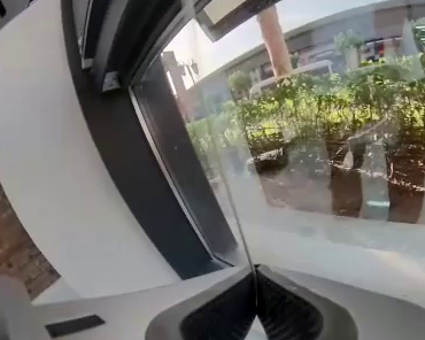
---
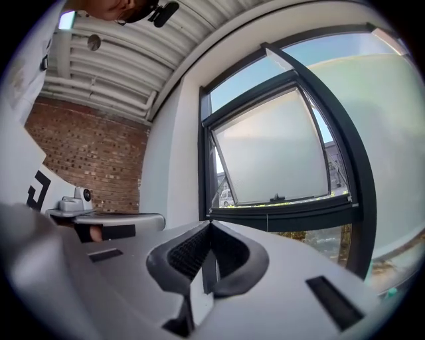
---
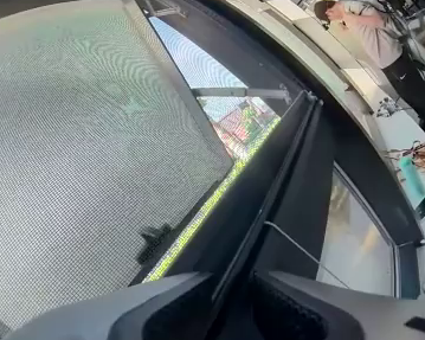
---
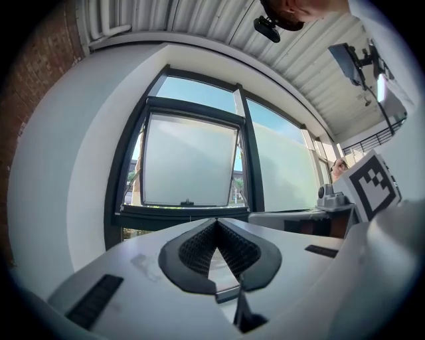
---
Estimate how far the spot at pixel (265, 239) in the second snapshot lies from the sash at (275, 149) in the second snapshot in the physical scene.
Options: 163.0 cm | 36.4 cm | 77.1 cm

77.1 cm

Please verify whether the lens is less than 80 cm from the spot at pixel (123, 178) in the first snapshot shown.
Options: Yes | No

Yes

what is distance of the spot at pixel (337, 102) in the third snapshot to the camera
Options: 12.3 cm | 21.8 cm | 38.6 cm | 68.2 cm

38.6 cm

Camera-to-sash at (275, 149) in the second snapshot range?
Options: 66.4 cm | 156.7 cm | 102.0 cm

66.4 cm

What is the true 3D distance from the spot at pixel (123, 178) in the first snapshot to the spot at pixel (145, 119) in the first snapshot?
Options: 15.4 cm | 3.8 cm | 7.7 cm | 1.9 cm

15.4 cm

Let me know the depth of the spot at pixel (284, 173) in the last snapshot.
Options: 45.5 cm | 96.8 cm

96.8 cm

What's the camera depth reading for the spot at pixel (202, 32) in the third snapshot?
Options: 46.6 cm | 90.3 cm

46.6 cm

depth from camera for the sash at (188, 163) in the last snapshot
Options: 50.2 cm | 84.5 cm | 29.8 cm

84.5 cm

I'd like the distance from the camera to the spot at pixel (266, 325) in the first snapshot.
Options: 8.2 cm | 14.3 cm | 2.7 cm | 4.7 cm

8.2 cm

